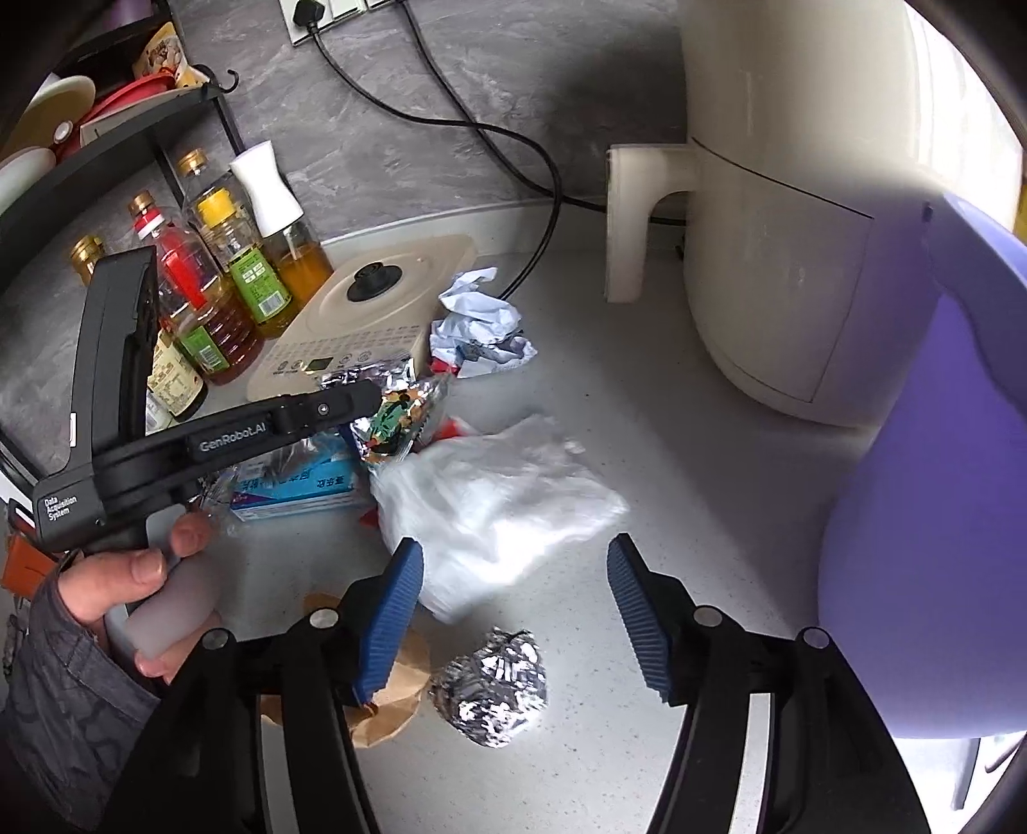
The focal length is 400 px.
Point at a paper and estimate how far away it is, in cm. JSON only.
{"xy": [479, 337], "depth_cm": 23.0}
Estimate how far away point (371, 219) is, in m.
0.37
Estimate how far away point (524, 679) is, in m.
0.12
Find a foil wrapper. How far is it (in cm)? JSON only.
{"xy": [490, 693], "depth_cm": 11.3}
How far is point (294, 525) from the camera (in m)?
0.22
